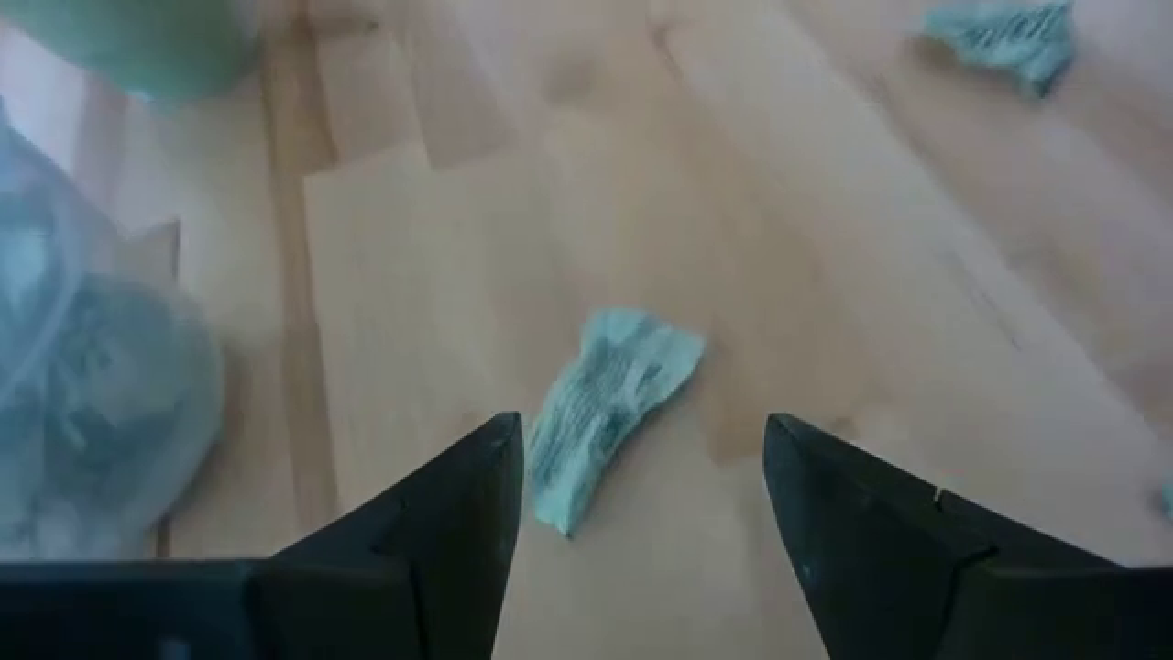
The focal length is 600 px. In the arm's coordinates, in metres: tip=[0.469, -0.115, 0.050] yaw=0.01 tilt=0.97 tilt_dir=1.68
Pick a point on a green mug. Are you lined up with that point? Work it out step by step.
Green mug: pixel (169, 46)
Spot straight below the gripper: (656, 507)
Offset right in the picture: about -0.160 m
Offset up in the picture: about 0.158 m
Picture right, in the arm's axes = (cos(yaw), sin(yaw)) = (cos(0.01), sin(0.01)) = (1.000, 0.010)
Picture up, in the arm's axes = (-sin(yaw), cos(yaw)) = (-0.010, 1.000)
Move = offset right * picture right + offset up * picture up = -0.160 * (1.000, 0.010) + 0.158 * (-0.010, 1.000) = (-0.162, 0.156) m
New position = tip + move = (0.469, -0.115) + (-0.162, 0.156) = (0.307, 0.041) m
Distance to move = sqrt((-0.162)^2 + 0.156^2) = 0.225 m
Lined up (within 0.02 m)? 0.225 >= 0.02, so no
